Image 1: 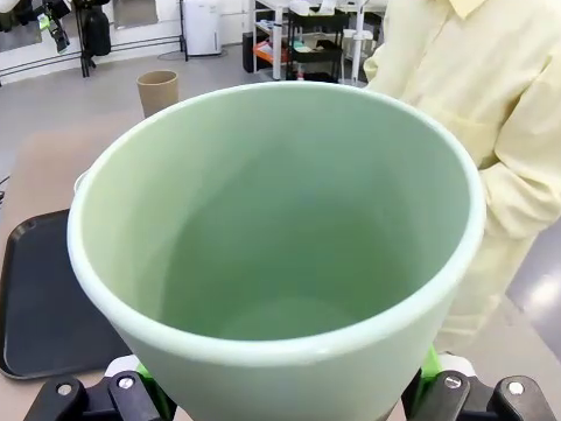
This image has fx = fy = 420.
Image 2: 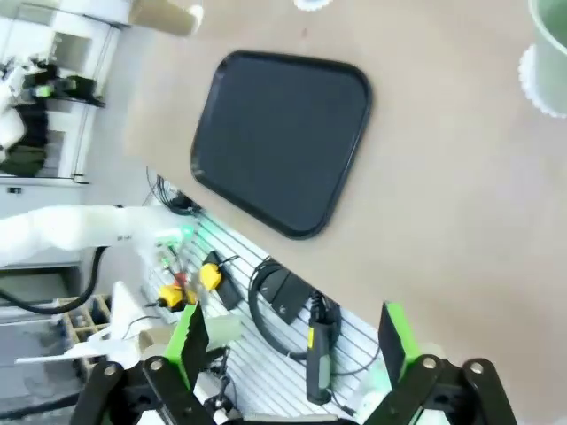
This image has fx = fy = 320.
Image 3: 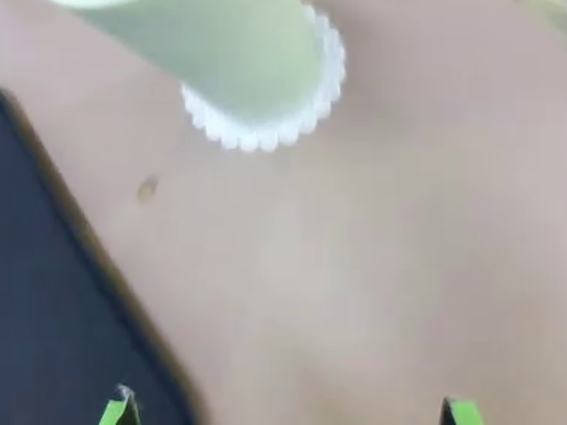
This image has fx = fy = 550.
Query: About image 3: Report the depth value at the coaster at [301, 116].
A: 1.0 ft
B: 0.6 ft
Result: A: 1.0 ft
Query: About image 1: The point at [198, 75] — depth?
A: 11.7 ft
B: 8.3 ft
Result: A: 11.7 ft
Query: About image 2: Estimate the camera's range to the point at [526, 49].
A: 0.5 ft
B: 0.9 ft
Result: B: 0.9 ft
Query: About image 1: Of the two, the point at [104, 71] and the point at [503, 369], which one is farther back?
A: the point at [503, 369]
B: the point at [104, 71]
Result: B: the point at [104, 71]
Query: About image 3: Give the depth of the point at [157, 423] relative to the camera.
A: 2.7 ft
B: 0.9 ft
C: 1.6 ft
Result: B: 0.9 ft
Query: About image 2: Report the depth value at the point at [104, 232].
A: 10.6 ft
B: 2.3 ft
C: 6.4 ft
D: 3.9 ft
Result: B: 2.3 ft
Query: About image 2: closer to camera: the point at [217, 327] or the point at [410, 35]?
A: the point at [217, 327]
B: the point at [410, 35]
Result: B: the point at [410, 35]
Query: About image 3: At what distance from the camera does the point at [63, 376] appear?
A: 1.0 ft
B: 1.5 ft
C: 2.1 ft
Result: A: 1.0 ft
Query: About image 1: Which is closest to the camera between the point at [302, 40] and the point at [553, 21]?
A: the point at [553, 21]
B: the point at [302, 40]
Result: A: the point at [553, 21]
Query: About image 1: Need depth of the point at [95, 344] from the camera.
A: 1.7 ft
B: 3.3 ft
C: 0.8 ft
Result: A: 1.7 ft
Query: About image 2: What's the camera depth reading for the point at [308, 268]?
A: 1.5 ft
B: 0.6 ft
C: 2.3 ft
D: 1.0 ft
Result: A: 1.5 ft
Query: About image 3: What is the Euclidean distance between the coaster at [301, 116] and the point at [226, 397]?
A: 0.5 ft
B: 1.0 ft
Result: A: 0.5 ft
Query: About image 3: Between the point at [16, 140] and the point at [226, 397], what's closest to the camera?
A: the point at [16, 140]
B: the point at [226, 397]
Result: B: the point at [226, 397]
